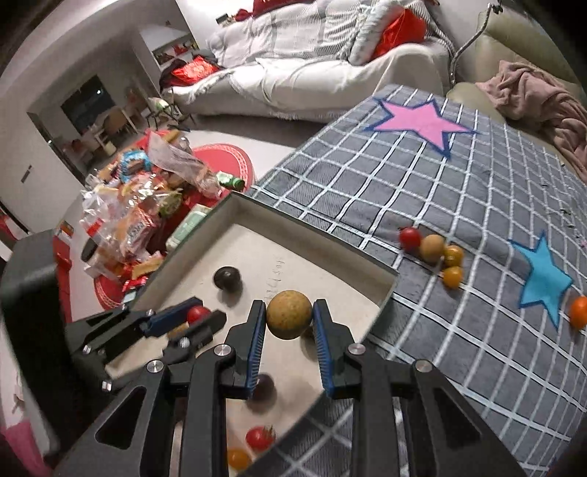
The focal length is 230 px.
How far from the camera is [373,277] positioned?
185 mm

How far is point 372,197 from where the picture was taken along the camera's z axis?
247mm

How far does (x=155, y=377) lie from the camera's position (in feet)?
0.183

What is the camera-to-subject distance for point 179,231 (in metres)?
0.517

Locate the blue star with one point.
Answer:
(543, 278)

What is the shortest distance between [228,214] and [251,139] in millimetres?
1469

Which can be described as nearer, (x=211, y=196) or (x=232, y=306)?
(x=232, y=306)

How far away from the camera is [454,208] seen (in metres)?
0.208

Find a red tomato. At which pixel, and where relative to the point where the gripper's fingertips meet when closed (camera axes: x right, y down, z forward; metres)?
(410, 237), offset (0.114, -0.049, 0.061)

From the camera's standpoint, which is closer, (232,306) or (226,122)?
(232,306)

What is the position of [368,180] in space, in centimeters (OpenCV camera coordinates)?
(10.1, -8.8, 26.1)

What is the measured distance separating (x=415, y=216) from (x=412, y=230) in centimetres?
3.4

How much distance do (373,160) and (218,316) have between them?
10.74 inches

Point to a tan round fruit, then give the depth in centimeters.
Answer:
[289, 314], 10.9 centimeters

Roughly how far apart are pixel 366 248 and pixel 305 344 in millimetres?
110

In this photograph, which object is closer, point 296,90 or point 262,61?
point 296,90

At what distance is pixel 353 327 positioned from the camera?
7.00 inches

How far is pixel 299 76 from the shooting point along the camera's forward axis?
91.9 centimetres

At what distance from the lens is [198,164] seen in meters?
0.593

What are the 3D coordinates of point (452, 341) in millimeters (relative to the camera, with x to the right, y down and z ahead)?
(141, 78, 145)

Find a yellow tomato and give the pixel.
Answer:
(239, 458)
